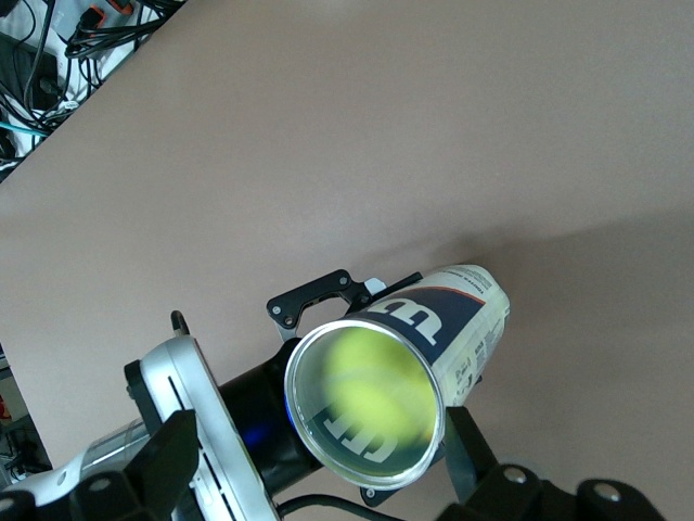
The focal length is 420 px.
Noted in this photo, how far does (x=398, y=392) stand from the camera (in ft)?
0.594

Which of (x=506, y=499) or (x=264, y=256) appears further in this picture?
(x=264, y=256)

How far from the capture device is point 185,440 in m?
0.138

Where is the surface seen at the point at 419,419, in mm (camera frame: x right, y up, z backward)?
(29, -66, -176)

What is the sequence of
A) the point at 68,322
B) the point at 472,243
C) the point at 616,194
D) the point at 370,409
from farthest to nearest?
the point at 68,322
the point at 472,243
the point at 616,194
the point at 370,409

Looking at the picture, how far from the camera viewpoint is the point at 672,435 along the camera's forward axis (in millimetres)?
302

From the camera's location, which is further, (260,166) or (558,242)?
(260,166)

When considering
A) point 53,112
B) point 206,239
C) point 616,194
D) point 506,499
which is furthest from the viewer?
point 53,112

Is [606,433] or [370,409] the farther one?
[606,433]

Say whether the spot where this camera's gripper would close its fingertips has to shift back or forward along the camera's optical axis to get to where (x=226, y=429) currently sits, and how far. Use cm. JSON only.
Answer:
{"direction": "forward", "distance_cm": 2.0}

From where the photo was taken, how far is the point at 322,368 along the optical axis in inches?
7.45

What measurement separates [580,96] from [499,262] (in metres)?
0.132

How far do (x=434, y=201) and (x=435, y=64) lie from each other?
0.108m

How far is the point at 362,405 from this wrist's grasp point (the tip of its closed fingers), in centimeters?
3.2

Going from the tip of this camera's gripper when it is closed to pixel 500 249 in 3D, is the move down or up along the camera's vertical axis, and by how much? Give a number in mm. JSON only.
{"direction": "up", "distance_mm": 71}

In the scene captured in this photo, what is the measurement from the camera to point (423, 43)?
1.093 feet

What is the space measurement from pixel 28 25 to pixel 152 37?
0.270 metres

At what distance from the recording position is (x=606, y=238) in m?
0.297

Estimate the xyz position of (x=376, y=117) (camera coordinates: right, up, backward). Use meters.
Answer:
(0.024, 0.127, -0.368)

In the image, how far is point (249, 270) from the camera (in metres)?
0.493

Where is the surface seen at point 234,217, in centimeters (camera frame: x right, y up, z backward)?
(-13.4, 5.2, -48.7)

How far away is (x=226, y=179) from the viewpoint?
48.1 cm

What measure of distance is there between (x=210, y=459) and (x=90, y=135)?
596mm

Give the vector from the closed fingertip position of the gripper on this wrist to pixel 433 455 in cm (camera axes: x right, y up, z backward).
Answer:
(4.3, -1.4, 0.4)

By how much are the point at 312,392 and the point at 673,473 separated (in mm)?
297

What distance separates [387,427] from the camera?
0.608 feet

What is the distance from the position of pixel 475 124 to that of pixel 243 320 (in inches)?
13.71
